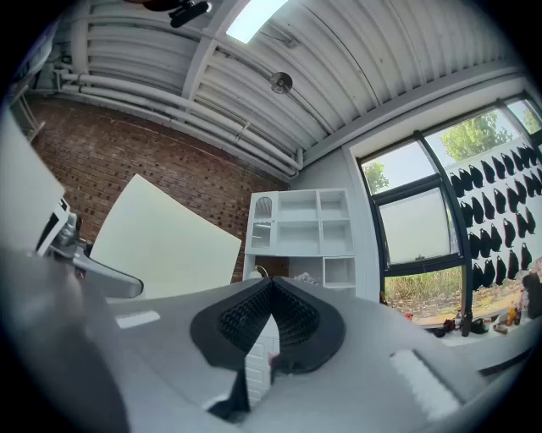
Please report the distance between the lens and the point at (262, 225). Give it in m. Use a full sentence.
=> The camera is separated from the point at (262, 225) by 1.18 m.
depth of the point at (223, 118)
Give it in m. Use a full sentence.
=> In this image, the depth of the point at (223, 118) is roughly 1.08 m.
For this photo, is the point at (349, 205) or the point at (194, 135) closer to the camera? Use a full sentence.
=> Checking the point at (349, 205) against the point at (194, 135), the one with less depth is the point at (349, 205).
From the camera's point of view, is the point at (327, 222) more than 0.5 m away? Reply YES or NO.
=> YES
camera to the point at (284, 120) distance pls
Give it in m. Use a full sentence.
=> The distance from the camera to the point at (284, 120) is 1.45 m.
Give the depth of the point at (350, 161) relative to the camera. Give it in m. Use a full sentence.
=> The estimated depth of the point at (350, 161) from the camera is 1.37 m.
